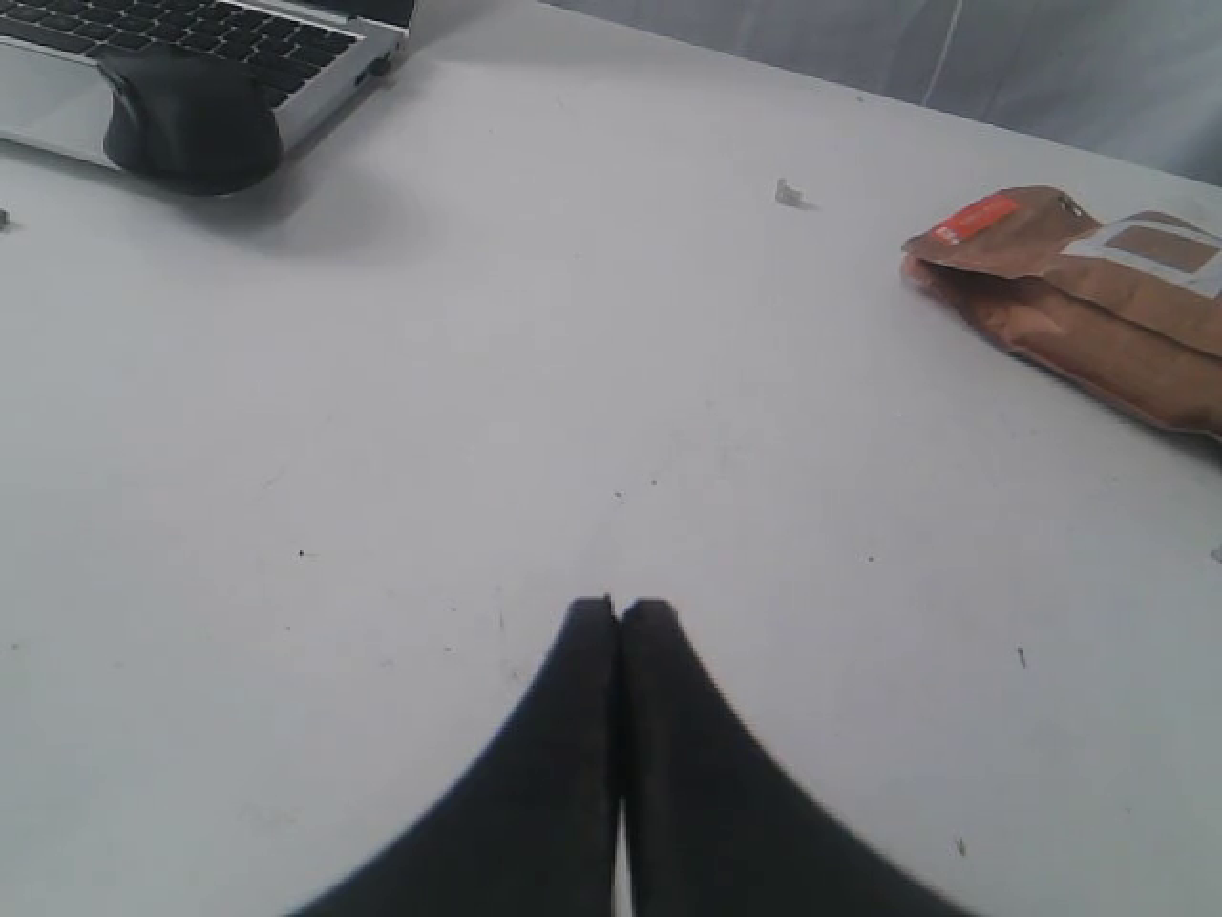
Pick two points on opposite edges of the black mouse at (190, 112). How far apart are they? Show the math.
Actual size ≈ 6.3 cm
Opposite edges: (186, 54), (196, 193)
Size in pixels = √((196 − 186)² + (193 − 54)²) = 139 px
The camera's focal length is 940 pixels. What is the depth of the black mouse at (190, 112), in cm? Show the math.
Depth = focal length × actual size ÷ size in pixels = 940 × 6.3 ÷ 139 = 42.6 cm
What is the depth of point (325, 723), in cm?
25.2
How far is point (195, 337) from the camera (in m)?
0.35
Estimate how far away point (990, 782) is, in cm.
27.9
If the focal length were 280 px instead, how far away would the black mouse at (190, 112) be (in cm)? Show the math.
Depth = focal length × actual size ÷ size in pixels = 280 × 6.3 ÷ 139 = 12.7 cm
